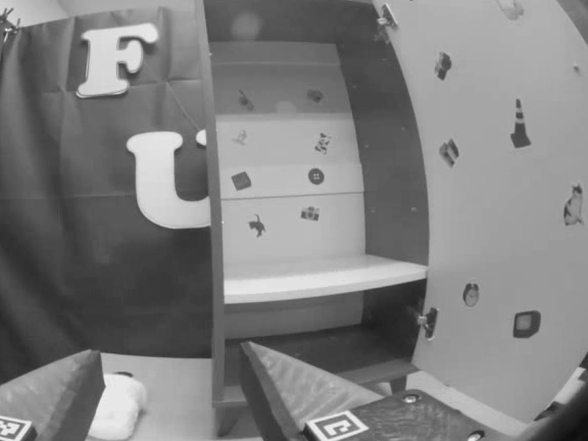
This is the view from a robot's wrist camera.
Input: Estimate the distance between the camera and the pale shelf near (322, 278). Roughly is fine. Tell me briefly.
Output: Roughly 55 centimeters from the viewpoint.
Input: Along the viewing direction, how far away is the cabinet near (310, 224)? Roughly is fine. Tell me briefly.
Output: Approximately 77 centimeters.
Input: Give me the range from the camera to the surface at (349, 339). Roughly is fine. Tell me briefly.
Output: Depth: 68 centimeters.
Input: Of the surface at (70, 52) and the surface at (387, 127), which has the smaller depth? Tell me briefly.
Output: Closer: the surface at (387, 127)
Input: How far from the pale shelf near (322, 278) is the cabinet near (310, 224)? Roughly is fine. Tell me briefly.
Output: roughly 25 centimeters
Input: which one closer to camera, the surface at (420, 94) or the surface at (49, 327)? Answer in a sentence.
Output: That would be the surface at (420, 94).
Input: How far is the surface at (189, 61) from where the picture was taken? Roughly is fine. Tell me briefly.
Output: Looks like 92 centimeters.
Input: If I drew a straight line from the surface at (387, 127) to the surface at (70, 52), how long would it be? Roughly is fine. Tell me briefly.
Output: roughly 105 centimeters
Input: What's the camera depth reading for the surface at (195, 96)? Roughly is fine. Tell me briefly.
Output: 91 centimeters from the camera.
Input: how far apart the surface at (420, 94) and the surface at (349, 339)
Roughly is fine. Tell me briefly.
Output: About 56 centimeters.
